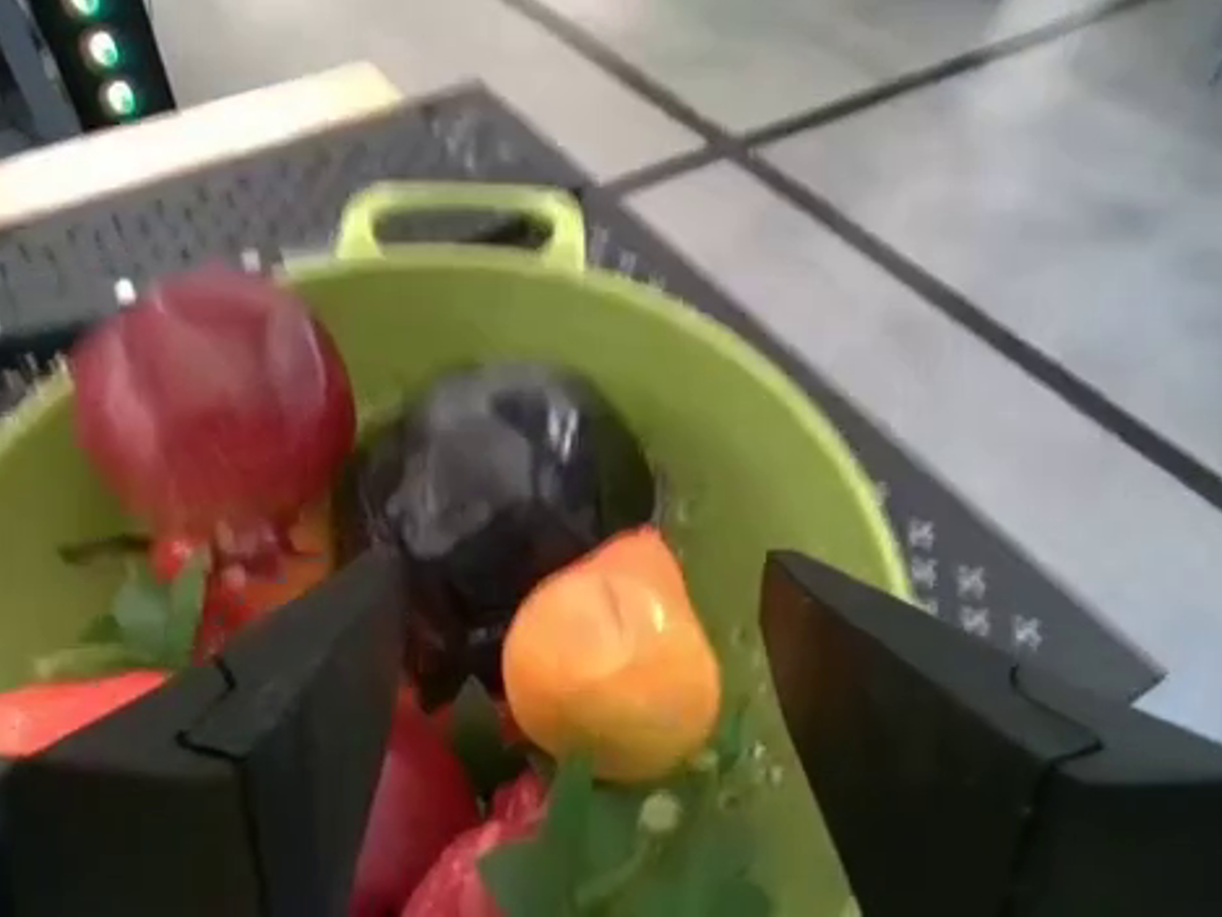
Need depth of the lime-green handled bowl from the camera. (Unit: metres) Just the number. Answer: 0.18
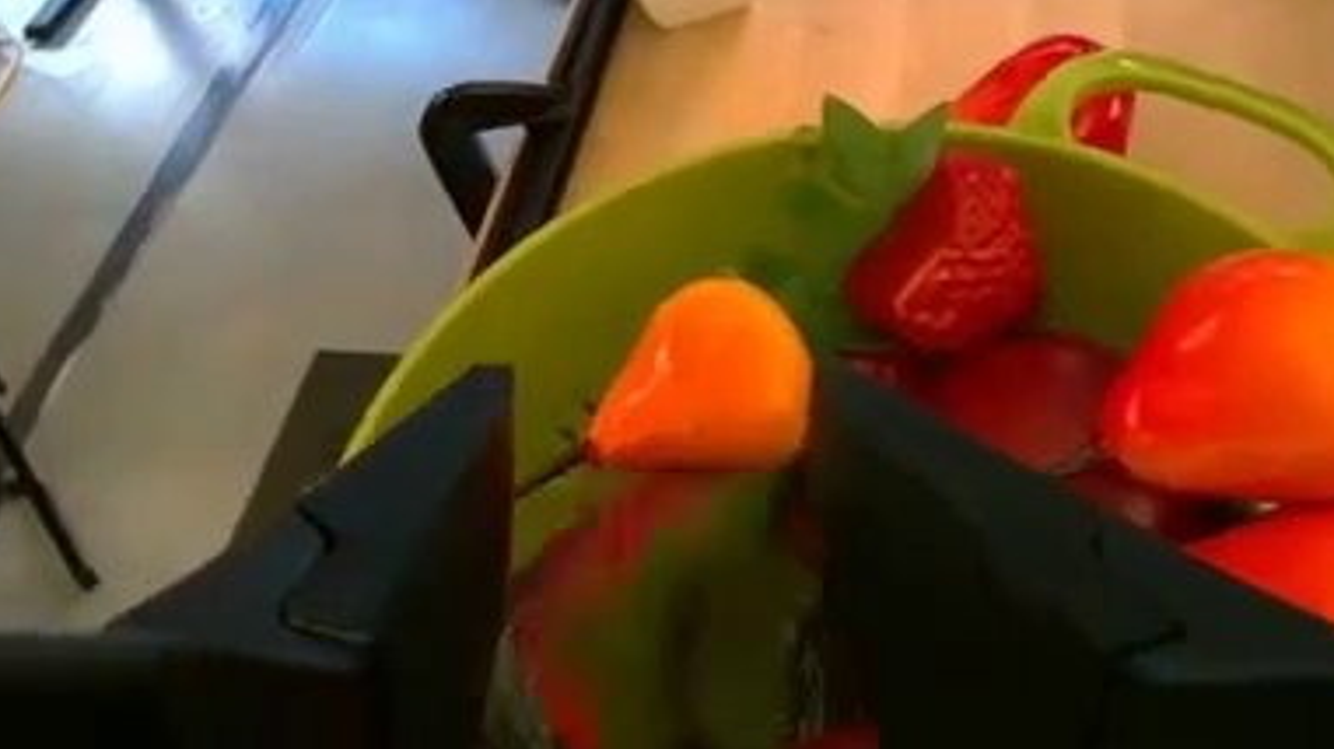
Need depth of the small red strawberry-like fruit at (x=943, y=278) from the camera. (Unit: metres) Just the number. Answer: 0.17
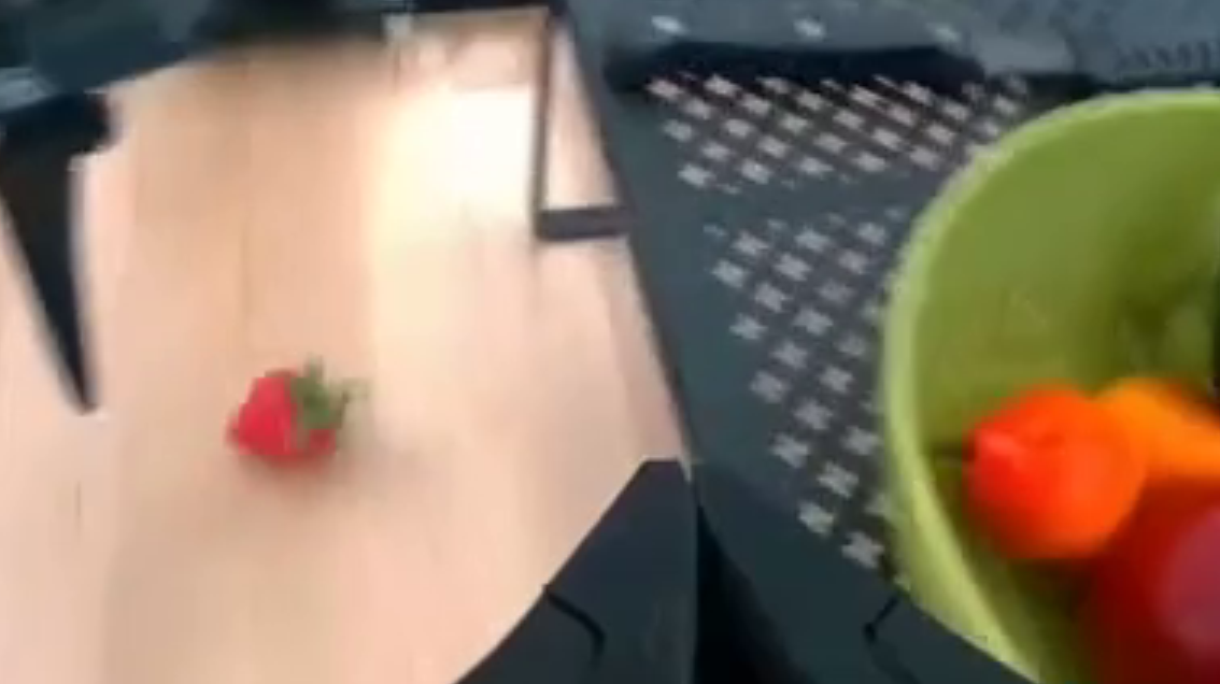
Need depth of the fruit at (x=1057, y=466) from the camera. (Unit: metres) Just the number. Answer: 0.18
